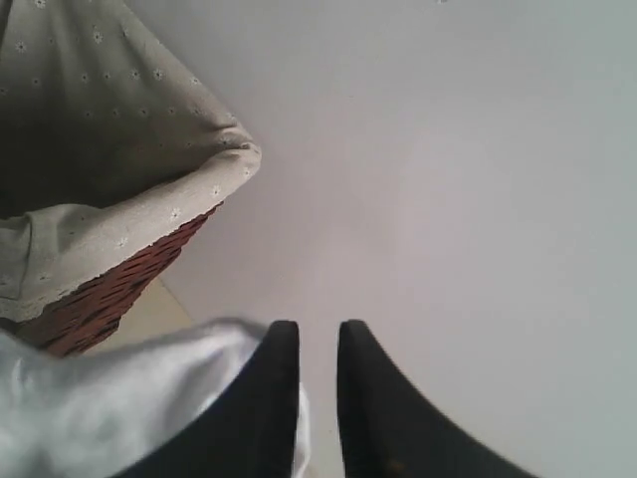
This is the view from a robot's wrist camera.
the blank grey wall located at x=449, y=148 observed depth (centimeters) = 45
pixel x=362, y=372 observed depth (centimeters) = 9
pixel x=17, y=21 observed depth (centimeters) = 48
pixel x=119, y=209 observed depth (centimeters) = 31
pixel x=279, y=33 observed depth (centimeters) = 48
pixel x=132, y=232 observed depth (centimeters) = 31
